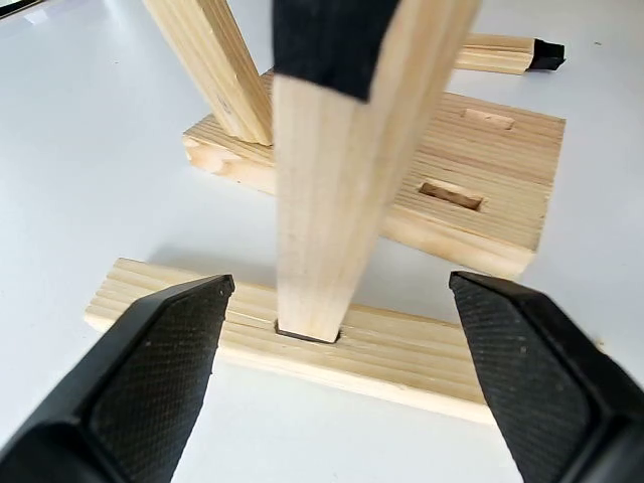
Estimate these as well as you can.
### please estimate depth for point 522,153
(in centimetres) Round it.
That's 20 cm.

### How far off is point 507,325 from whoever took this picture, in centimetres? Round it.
The depth is 7 cm.

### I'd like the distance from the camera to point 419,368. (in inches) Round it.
I'd say 5 in.

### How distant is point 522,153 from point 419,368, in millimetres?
Roughly 161 mm.

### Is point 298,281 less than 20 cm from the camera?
Yes

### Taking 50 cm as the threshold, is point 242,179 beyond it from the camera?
No

